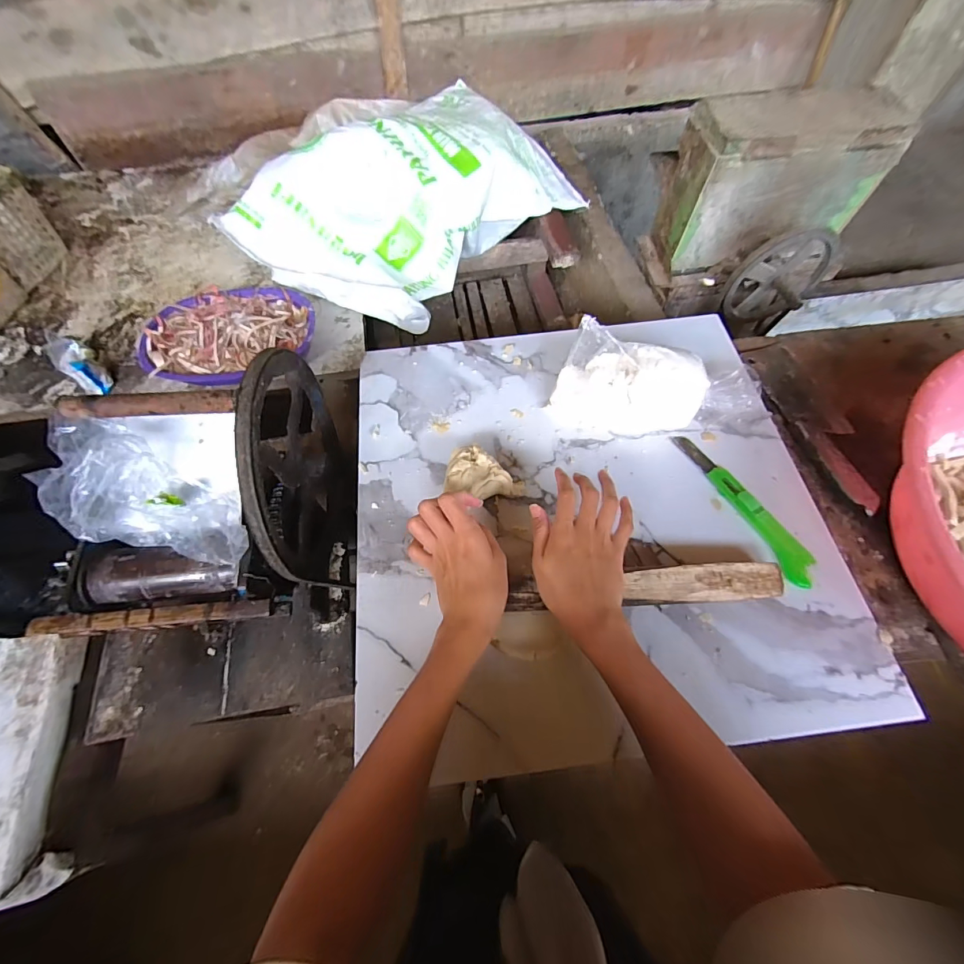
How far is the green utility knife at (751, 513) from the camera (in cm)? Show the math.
Edges: (683, 436), (809, 589)
True size across the line of sight ≈ 21.3 cm
Apparent size = √((809 - 683)² + (589 - 436)²) = 198 px
Focal length ≈ 430 px
Depth = focal length · true size / apparent size = 430 · 21.3 / 198 = 46.3 cm
